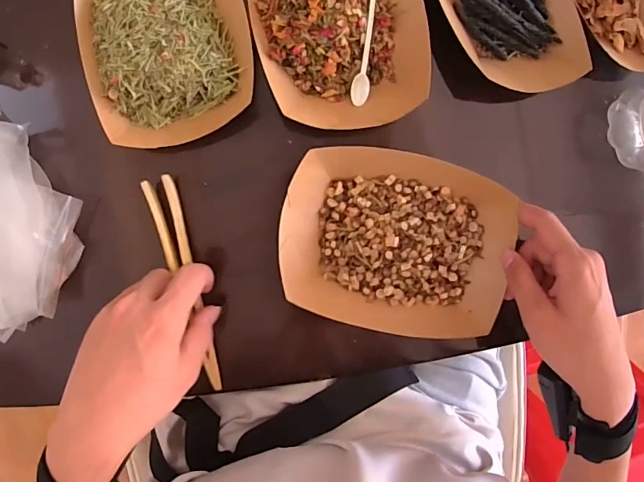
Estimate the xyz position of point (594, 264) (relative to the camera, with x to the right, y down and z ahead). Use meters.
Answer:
(0.183, 0.012, 0.282)

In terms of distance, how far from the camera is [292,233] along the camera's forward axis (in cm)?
33.6

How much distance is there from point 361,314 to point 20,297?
0.845 feet

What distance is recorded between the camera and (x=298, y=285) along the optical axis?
333 millimetres

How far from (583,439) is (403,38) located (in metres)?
0.306

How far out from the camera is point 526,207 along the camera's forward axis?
0.318m

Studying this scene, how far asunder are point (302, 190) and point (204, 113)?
90mm

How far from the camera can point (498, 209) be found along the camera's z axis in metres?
0.338

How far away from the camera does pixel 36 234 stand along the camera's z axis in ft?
1.027

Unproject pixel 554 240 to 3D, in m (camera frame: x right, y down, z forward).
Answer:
(0.157, -0.002, 0.296)

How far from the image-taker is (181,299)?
0.284 metres

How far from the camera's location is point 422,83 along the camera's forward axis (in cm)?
32.1

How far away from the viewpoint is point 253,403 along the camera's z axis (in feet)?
1.228

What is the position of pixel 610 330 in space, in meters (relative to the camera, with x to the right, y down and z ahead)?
(0.194, 0.053, 0.271)

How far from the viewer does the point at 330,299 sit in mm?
340

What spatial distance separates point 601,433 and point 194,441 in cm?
32.3
